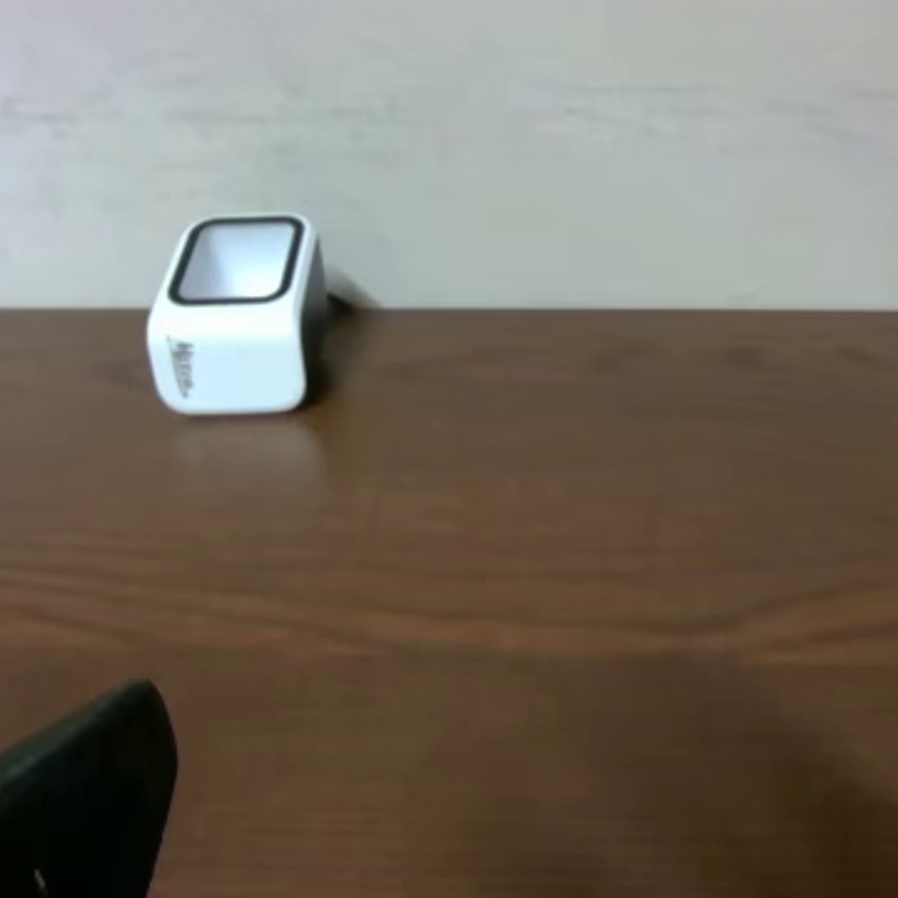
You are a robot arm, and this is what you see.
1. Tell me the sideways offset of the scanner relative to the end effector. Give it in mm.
left 186
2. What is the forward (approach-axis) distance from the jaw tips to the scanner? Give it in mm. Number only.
367
